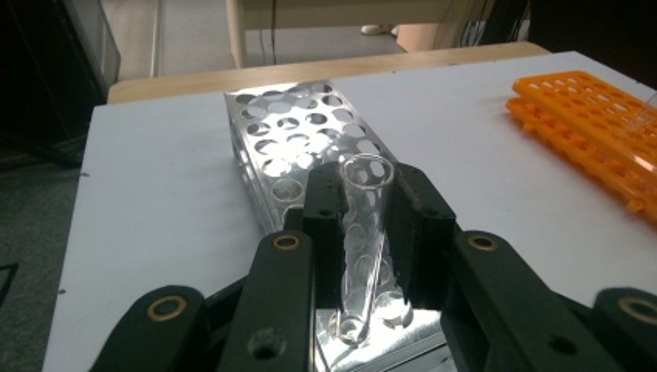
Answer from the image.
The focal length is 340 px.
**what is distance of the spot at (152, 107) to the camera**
approximately 16 in

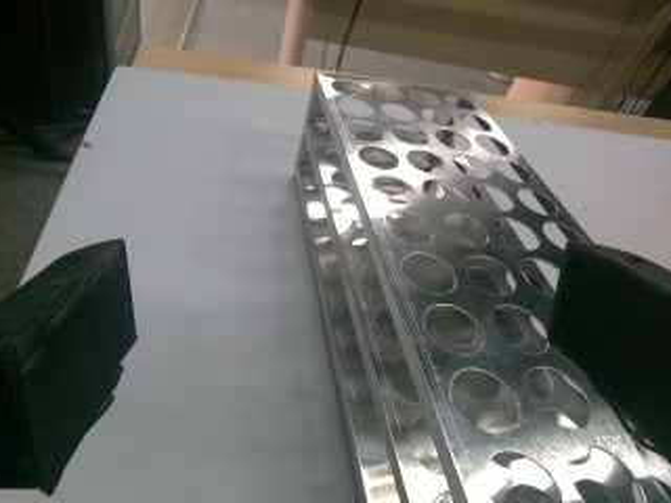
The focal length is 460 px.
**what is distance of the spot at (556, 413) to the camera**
approximately 5 in

